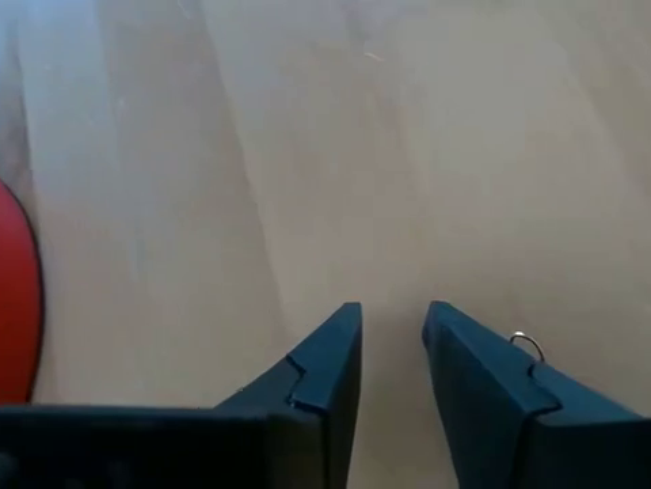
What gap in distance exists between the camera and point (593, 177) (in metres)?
0.09

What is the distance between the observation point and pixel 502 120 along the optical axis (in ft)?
0.32

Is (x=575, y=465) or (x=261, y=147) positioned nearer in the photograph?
(x=575, y=465)

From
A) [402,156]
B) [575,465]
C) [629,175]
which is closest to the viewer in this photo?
[575,465]

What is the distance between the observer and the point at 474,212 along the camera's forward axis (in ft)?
0.33

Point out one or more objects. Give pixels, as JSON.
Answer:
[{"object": "tiny silvery clip", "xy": [526, 345]}]

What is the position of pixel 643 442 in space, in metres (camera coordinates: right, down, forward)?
(0.027, 0.017, 0.035)

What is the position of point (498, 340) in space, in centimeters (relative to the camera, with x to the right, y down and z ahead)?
(3.2, 1.8, 8.0)

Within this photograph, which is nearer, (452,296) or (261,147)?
(452,296)

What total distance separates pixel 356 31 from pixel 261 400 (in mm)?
98

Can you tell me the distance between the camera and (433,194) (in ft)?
0.34

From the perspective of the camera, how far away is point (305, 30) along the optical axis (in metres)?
0.12

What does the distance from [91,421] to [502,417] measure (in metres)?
0.05

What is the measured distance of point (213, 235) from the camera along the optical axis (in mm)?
130

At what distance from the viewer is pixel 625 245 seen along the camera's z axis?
0.281 feet

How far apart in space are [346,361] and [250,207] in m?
0.06

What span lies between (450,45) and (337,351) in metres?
0.08

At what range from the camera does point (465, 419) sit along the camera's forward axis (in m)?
0.08
